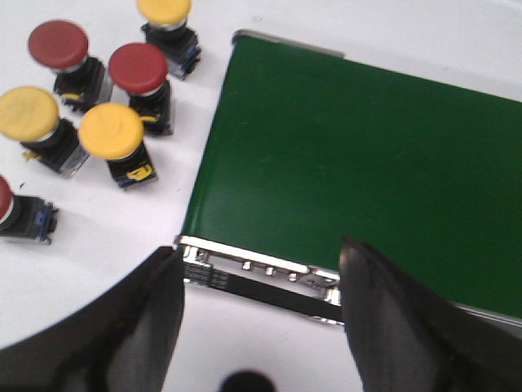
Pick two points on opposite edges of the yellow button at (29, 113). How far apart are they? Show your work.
Real span: about 3.6 cm
Opposite edges: (29, 86), (29, 141)
Span in pixels = 141 - 86 = 55 px
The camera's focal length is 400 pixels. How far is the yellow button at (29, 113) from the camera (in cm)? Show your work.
Depth = focal length * real span / span in pixels = 400 * 3.6 / 55 = 26.2 cm
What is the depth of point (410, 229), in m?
0.25
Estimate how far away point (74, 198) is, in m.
0.31
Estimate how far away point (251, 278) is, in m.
0.25
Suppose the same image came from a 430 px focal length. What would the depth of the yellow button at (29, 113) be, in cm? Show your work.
Depth = focal length * real span / span in pixels = 430 * 3.6 / 55 = 28.1 cm
